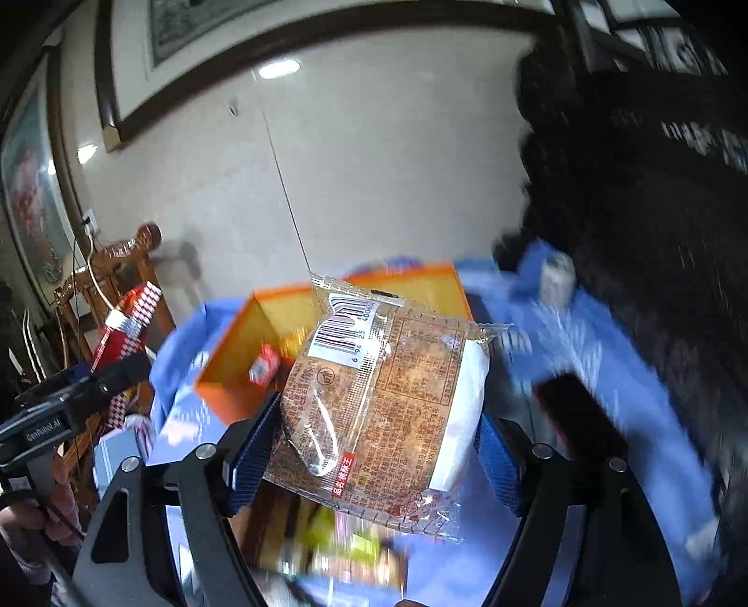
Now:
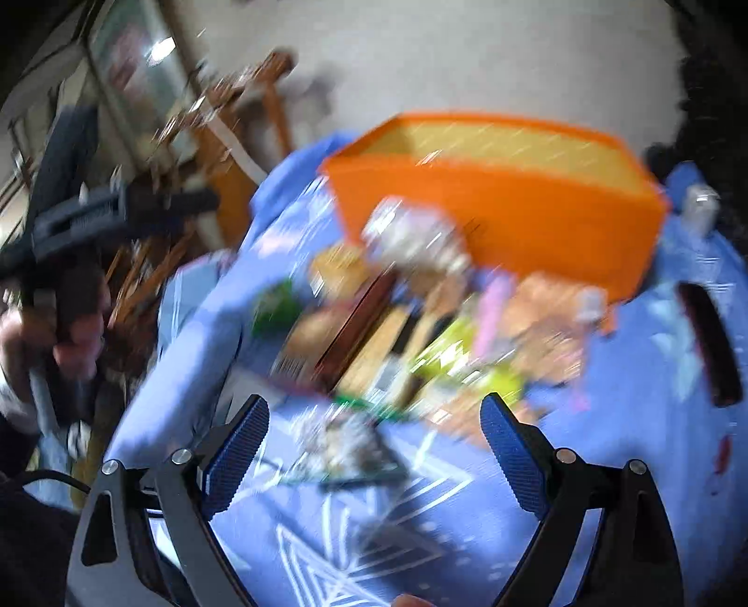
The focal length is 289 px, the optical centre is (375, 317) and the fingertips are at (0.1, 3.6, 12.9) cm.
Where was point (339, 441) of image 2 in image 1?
[272, 597]
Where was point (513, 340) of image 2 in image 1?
[368, 510]
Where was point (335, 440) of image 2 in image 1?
[270, 596]
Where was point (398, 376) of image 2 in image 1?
[295, 551]
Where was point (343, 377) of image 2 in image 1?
[260, 557]
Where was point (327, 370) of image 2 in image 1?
[247, 555]
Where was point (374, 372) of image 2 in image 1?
[278, 550]
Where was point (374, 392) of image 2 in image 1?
[283, 564]
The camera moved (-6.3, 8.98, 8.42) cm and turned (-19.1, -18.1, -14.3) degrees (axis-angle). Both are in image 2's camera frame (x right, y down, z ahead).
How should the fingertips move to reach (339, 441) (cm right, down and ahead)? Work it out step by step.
Match in image 1: (272, 597)
Lens distortion: too large to triangulate
Estimated depth ≈ 18.8 cm
Right of the camera ≈ -2.6 cm
Down from the camera ≈ 8.7 cm
Offset = (right, down, depth) − fingertips = (-2.6, 8.7, 18.8) − (0.1, 3.6, 12.9) = (-2.7, 5.1, 5.9) cm
If I closed now, would that point be between the fingertips? no
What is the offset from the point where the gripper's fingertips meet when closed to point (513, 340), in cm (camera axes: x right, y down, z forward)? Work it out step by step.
Match in image 1: (368, 510)
Lens distortion: too large to triangulate
Estimated depth ≈ 18.3 cm
Right of the camera ≈ 9.5 cm
Down from the camera ≈ 1.6 cm
Offset = (right, down, depth) − fingertips = (9.5, 1.6, 18.3) − (0.1, 3.6, 12.9) = (9.4, -2.0, 5.4) cm
If I closed now, would that point be between the fingertips? no
